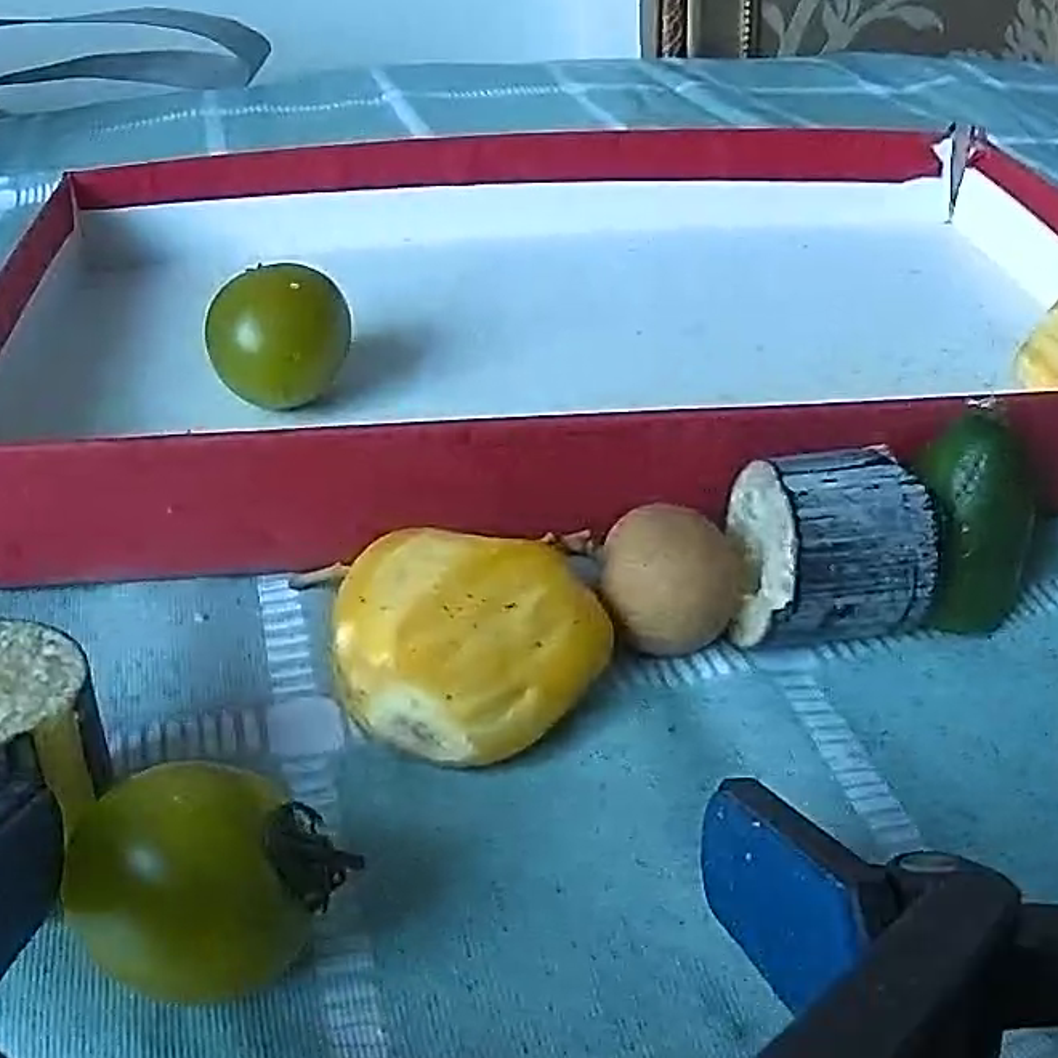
1. With the gripper opened to 0.03 m, will the yellow fruit at column 464, row 646 fit between the fingers? (Y/N)
N
2. Tell me the distance from the viewpoint to the yellow fruit at column 464, row 646. Tell me briefly.
Approximately 0.190 m.
3. What's the distance to the red-rimmed white tray from the camera position? Tell me briefly.
About 0.329 m from the camera.
